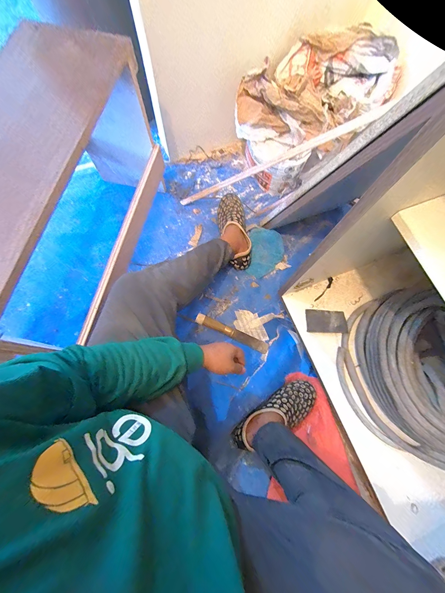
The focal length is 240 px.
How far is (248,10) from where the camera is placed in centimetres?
70.5

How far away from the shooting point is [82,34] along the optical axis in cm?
49.4

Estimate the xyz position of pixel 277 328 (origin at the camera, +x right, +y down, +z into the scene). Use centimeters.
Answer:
(18.3, 10.7, 79.5)

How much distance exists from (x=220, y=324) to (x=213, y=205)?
457 mm

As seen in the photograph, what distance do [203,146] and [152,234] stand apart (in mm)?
432

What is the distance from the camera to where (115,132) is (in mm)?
716

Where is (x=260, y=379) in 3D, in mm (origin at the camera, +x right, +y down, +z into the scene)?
(118, 258, 736)

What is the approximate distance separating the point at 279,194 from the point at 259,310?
18.30 inches

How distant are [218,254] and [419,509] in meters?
0.807

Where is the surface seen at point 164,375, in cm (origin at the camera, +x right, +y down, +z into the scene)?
(-10.4, 14.2, 42.7)

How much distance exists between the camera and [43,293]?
811 mm

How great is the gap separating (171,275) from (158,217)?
1.261ft

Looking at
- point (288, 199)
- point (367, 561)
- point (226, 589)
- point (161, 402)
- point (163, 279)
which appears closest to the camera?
point (226, 589)

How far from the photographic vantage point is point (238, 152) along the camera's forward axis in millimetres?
978

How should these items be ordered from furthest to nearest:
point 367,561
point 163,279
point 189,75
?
point 189,75 > point 163,279 > point 367,561

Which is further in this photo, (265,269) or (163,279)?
(265,269)

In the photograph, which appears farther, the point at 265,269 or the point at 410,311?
the point at 265,269

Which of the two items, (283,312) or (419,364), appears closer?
(419,364)

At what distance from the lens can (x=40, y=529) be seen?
16.5 cm

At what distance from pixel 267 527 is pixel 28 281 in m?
0.957

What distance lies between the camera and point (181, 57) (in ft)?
2.358

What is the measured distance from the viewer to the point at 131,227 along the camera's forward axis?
673 mm

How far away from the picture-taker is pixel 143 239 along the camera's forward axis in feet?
2.796
